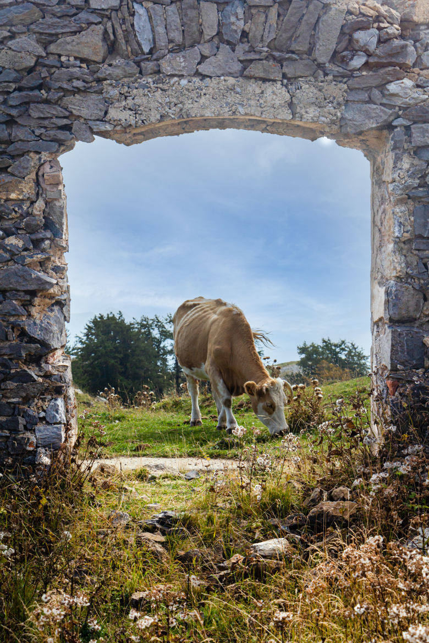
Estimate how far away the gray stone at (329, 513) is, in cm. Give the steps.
Endpoints: (308, 513), (356, 512)
True size ≈ 33.7 cm
Size in the image = sqrt((356 - 308)^2 + (513 - 512)^2) = 48 px
Focal length ≈ 490 px
Distance from the camera = focal length * true size / size in the image = 490 * 33.7 / 48 = 344.0 cm
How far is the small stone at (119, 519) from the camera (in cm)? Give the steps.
Endpoints: (107, 518), (130, 518)
True size ≈ 17.2 cm
Size in the image = 130 - 107 = 23 px
Distance from the camera = focal length * true size / size in the image = 490 * 17.2 / 23 = 366.4 cm
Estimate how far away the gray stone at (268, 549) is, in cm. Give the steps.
Endpoints: (250, 554), (289, 544)
True size ≈ 26.1 cm
Size in the image = sqrt((289 - 250)^2 + (554 - 544)^2) = 40 px
Distance from the camera = focal length * true size / size in the image = 490 * 26.1 / 40 = 319.7 cm
